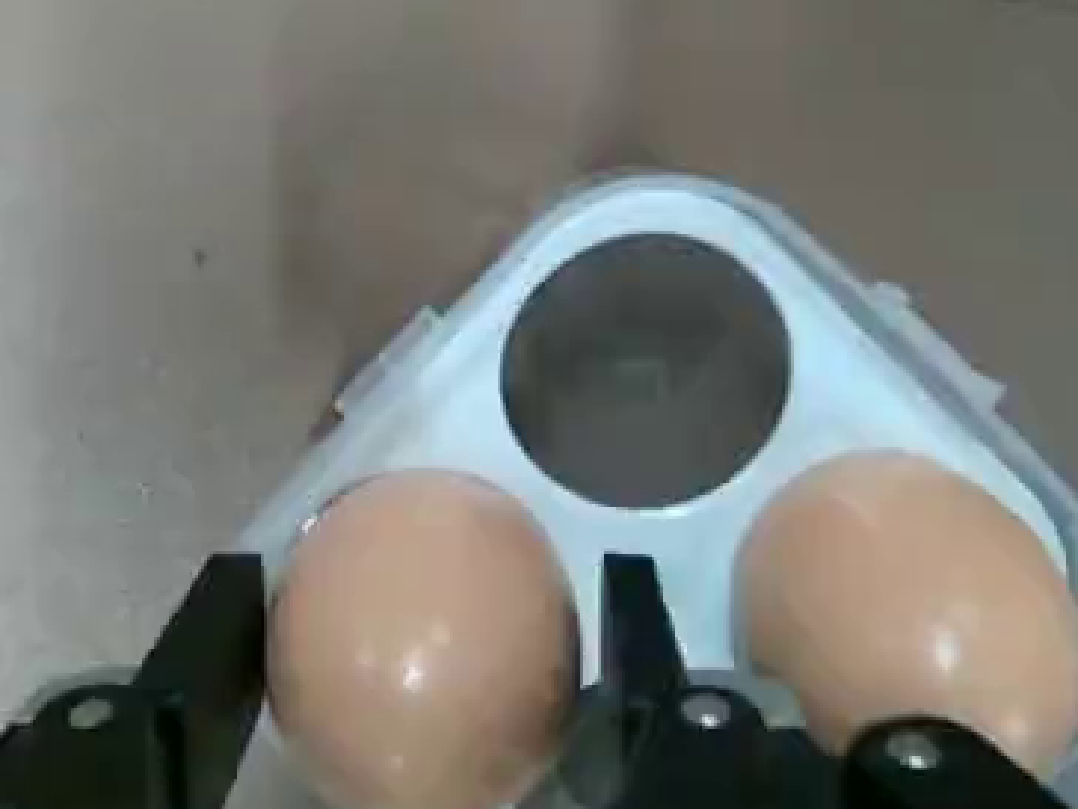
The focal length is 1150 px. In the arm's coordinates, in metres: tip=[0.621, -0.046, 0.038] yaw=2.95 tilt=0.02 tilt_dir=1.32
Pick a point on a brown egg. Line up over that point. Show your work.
Brown egg: pixel (419, 644)
Where the gripper would land: (441, 623)
Offset right in the picture ≈ -0.001 m
Offset up in the picture ≈ 0.010 m
Picture right, in the arm's axes = (cos(yaw), sin(yaw)) = (cos(2.95), sin(2.95)) = (-0.982, 0.190)
Picture up, in the arm's axes = (-sin(yaw), cos(yaw)) = (-0.190, -0.982)
Move = offset right × picture right + offset up × picture up = -0.001 × (-0.982, 0.190) + 0.010 × (-0.190, -0.982) = (-0.001, -0.010) m
Goal = tip + move = (0.621, -0.046) + (-0.001, -0.010) = (0.620, -0.056) m
Distance to move = √((-0.001)² + (-0.010)²) = 0.010 m
Lined up before the move (within 0.02 m)? 0.010 < 0.02, so yes
